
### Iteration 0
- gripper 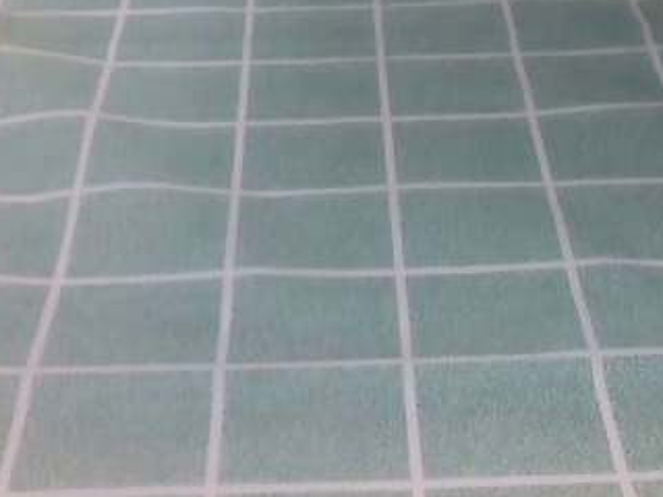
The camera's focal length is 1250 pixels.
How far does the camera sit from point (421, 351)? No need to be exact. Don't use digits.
three hundred twenty-eight millimetres
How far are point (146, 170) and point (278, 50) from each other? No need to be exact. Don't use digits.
eighty-two millimetres
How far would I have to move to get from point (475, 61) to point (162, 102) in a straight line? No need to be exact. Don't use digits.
one hundred ten millimetres
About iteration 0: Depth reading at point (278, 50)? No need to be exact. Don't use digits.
four hundred fifty millimetres

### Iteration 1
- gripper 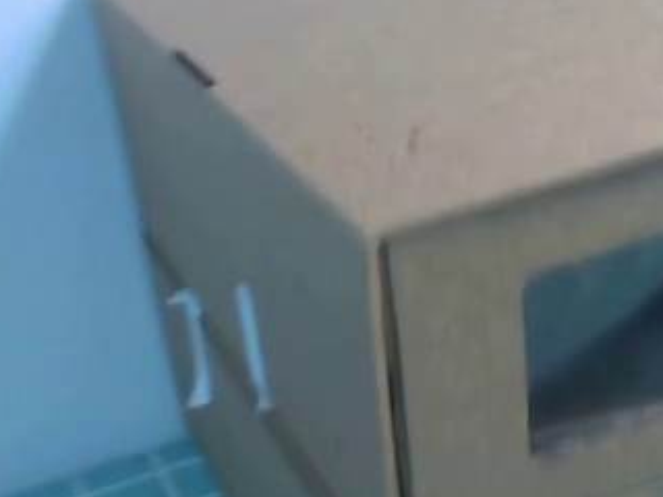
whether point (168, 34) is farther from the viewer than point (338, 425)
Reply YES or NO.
YES
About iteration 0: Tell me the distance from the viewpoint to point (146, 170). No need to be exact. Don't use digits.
three hundred ninety-five millimetres

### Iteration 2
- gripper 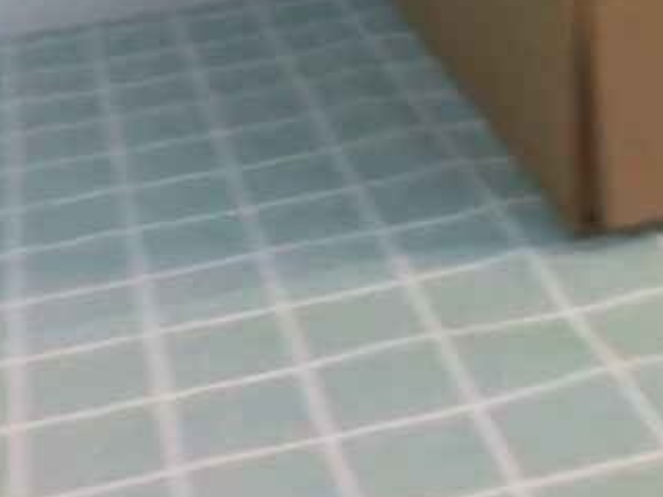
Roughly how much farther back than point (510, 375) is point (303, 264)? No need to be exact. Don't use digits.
seventy-two millimetres
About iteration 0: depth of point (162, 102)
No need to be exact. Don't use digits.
four hundred twenty-six millimetres
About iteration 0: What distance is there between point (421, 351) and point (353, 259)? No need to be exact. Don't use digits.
forty-two millimetres
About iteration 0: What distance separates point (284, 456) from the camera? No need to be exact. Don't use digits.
three hundred one millimetres
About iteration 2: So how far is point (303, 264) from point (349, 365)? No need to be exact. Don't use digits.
seventy millimetres
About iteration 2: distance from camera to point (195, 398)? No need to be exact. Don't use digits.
four hundred sixteen millimetres
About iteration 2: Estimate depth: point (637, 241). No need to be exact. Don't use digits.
four hundred seventy millimetres
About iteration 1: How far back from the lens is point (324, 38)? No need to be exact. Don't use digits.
five hundred twenty-nine millimetres
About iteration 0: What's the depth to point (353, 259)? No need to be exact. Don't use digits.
three hundred fifty-eight millimetres
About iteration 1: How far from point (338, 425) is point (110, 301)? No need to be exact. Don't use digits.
three hundred fourteen millimetres
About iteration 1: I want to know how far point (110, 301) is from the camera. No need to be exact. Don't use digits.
seven hundred twenty-seven millimetres
